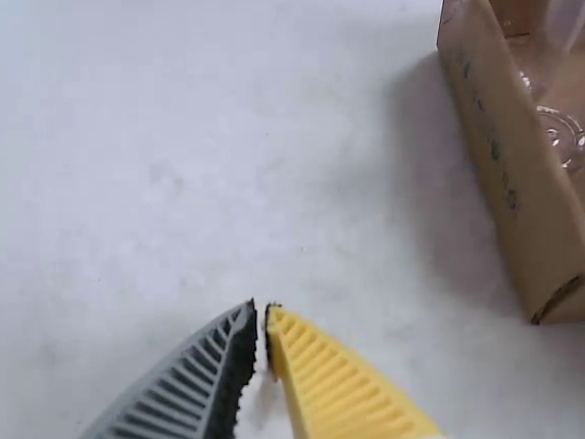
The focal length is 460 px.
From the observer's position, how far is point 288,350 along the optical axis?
11.1 centimetres

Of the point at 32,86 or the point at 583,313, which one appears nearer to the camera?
the point at 583,313

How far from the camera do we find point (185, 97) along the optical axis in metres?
0.240

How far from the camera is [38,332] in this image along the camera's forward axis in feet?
0.597

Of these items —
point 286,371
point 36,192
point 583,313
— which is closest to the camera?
point 286,371

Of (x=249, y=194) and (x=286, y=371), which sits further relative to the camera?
(x=249, y=194)

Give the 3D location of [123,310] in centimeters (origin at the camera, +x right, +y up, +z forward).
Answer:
(-6.8, -3.7, 18.4)

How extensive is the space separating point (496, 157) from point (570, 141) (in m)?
0.046

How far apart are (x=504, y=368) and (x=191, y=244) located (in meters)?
0.130

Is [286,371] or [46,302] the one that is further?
[46,302]

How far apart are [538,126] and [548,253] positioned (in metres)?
0.041

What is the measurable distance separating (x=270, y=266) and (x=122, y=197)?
0.259 ft

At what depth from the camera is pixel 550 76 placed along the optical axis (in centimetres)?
21.9

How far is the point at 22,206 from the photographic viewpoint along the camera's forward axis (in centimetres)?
21.3

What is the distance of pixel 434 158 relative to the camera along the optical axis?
0.685 ft

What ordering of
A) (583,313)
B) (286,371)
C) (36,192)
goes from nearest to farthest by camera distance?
(286,371) < (583,313) < (36,192)

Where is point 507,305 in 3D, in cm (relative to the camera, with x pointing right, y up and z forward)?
(8.0, -3.2, 17.3)

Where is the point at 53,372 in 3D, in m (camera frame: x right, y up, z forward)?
(-0.091, -0.058, 0.173)

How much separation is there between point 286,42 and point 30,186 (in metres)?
0.150

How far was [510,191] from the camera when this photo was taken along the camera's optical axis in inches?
6.68

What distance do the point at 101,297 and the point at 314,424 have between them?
0.424ft

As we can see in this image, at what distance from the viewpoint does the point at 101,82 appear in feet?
0.822

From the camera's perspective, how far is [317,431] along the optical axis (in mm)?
86
